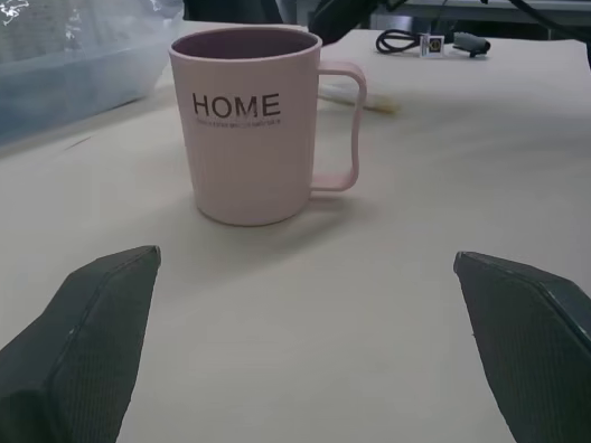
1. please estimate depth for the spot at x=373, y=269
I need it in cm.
The camera is 21.9 cm from the spot at x=373, y=269.
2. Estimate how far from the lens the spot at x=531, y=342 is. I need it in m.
Close to 0.075 m.
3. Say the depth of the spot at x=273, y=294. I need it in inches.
Close to 8.0 in.
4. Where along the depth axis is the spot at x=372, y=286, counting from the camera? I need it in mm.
Maybe 207 mm.
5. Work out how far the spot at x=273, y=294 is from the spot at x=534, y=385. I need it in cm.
It's about 14.0 cm.
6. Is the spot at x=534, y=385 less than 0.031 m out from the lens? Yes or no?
no
